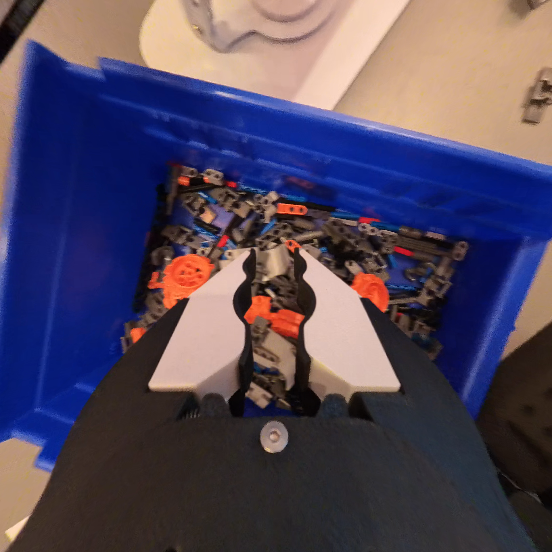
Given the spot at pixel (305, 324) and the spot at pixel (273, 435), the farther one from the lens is the spot at pixel (305, 324).
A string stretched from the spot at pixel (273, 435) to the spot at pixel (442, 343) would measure 7.4 inches.
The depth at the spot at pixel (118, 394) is 2.4 inches.
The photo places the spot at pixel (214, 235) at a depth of 8.1 inches.
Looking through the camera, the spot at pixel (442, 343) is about 7.3 inches away.
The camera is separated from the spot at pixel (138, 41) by 7.8 inches.
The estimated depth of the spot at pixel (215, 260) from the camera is 7.9 inches.
